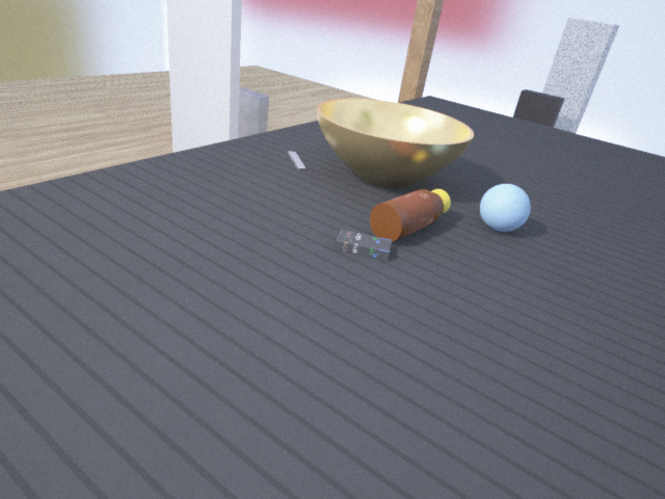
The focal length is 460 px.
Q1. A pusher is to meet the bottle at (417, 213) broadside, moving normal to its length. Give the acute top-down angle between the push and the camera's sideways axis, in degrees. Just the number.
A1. 40

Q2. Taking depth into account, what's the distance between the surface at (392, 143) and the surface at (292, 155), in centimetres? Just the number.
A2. 20

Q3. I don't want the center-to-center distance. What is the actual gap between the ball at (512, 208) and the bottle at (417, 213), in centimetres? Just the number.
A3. 4

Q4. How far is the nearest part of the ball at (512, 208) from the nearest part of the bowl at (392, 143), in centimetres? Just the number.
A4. 6

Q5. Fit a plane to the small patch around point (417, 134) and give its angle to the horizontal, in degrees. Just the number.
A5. 54

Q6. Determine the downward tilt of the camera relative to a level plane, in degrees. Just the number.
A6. 30

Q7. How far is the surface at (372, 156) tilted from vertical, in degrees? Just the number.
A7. 31

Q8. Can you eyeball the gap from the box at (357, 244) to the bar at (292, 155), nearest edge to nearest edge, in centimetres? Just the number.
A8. 19

